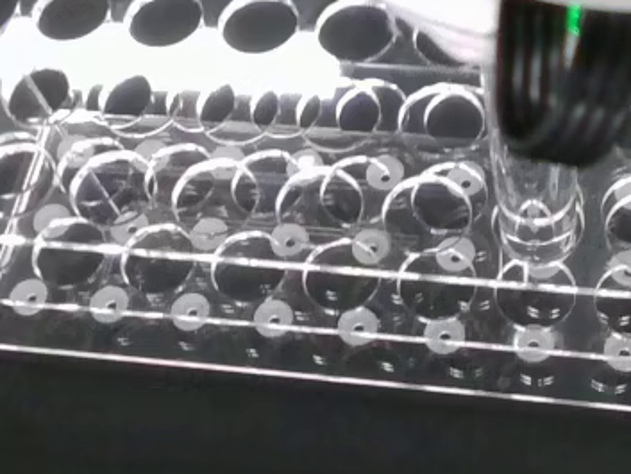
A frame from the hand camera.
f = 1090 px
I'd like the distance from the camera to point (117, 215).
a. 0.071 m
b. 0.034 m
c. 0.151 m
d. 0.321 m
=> d. 0.321 m
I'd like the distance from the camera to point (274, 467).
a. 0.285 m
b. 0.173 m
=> a. 0.285 m
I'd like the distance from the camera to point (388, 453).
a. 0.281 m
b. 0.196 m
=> a. 0.281 m
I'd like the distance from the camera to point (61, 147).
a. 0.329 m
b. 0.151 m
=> a. 0.329 m
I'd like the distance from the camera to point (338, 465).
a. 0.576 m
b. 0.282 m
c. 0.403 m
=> b. 0.282 m
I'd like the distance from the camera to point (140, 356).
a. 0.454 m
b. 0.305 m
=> b. 0.305 m
